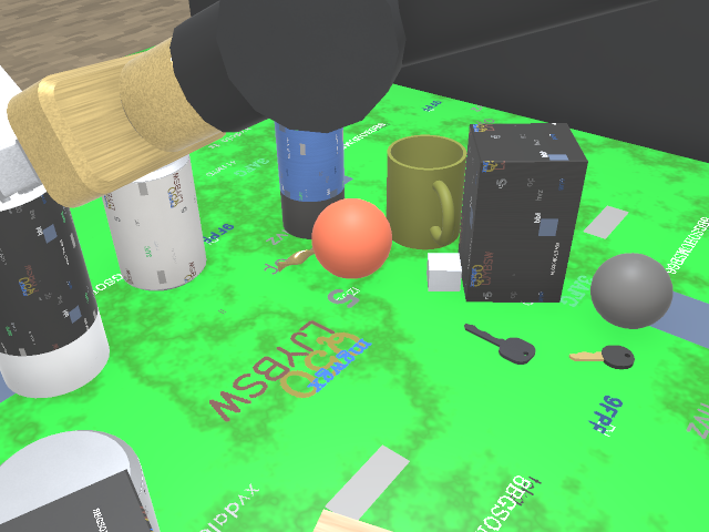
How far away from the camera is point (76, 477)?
0.280 metres

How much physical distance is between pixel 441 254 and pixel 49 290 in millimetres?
306

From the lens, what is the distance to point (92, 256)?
0.627 metres

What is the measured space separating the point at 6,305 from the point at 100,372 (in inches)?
3.69

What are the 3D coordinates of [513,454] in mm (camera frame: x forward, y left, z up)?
(441, -99, -118)

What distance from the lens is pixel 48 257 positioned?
0.432m

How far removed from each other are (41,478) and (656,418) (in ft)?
1.229

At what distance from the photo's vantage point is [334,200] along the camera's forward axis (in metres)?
0.631

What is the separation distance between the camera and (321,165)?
0.604 metres

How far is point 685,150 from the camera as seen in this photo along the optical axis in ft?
2.547

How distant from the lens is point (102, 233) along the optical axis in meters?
0.659

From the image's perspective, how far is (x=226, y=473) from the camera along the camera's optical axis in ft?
1.412

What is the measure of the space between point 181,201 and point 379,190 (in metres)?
0.238

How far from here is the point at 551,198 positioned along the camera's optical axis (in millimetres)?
510

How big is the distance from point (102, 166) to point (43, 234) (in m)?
0.133

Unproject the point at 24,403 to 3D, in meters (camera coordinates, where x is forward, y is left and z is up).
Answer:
(0.479, 0.230, -0.096)

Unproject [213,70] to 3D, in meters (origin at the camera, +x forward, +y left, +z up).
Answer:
(0.306, 0.062, 0.086)
